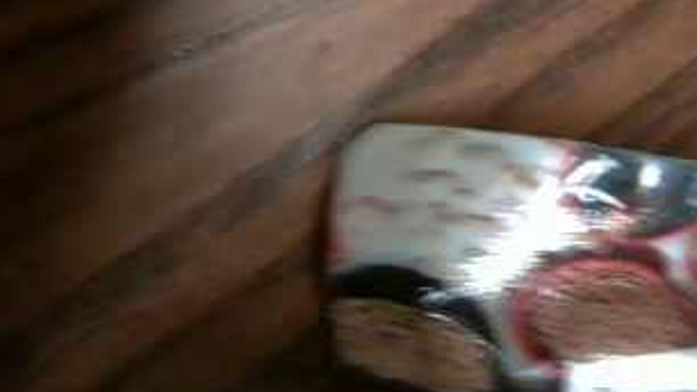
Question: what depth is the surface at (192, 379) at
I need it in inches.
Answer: Maybe 3.4in.

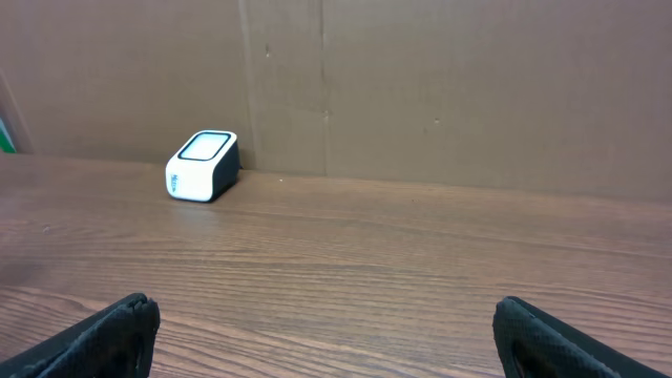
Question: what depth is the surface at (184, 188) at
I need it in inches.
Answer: Maybe 21.9in.

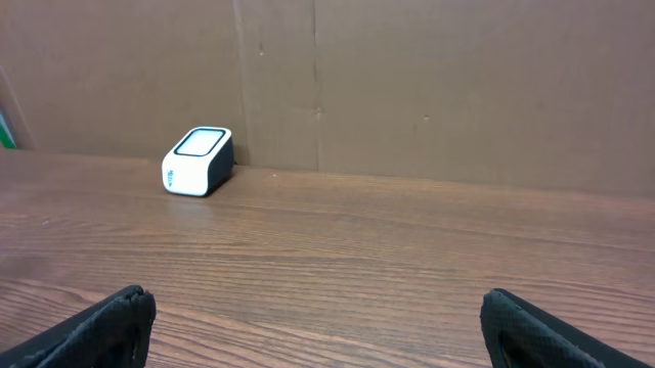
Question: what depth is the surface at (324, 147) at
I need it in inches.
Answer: Maybe 25.1in.

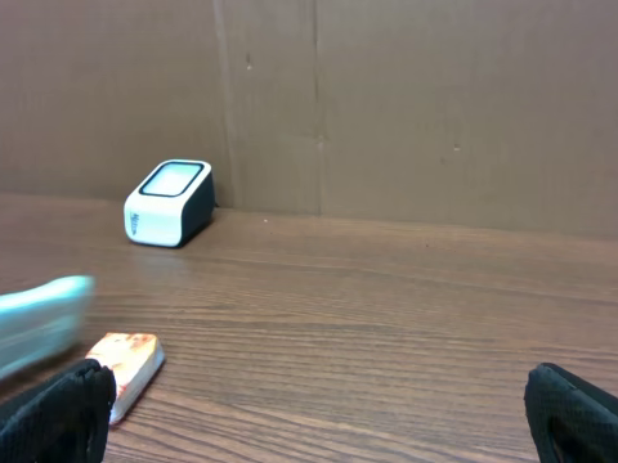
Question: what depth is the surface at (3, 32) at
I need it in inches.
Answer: Maybe 27.6in.

